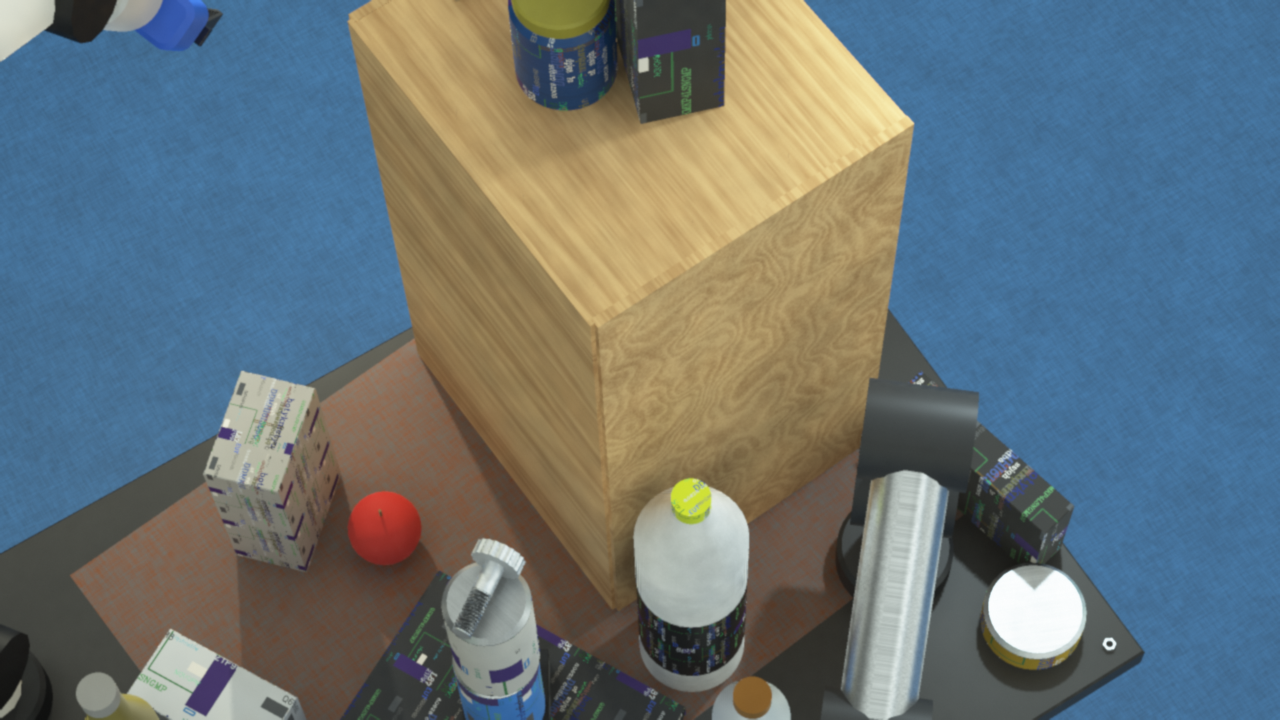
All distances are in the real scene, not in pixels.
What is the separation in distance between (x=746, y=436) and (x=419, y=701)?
35.7 centimetres

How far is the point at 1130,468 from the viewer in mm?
3107

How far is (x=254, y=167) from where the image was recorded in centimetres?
330.4

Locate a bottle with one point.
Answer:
(691, 585)

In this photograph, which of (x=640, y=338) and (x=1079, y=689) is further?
(x=1079, y=689)

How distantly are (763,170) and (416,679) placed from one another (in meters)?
0.61

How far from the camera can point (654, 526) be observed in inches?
79.28

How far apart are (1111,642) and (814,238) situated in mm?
545

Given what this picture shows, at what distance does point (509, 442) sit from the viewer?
2242 mm

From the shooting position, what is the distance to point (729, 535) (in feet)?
6.61

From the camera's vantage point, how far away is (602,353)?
182.1cm

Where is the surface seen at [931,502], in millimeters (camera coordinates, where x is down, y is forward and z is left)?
(104, 1958, -213)

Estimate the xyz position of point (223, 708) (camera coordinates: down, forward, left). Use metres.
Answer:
(0.280, 2.157, 0.335)

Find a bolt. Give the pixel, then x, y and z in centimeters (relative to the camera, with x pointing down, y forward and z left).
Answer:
(486,581), at (16.0, 193.4, 11.1)

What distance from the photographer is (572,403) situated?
1.96 m

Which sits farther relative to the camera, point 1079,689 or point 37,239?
point 37,239

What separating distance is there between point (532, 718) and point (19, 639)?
16.20 inches

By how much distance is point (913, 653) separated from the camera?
197.2 centimetres

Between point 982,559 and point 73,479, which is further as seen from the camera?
point 73,479
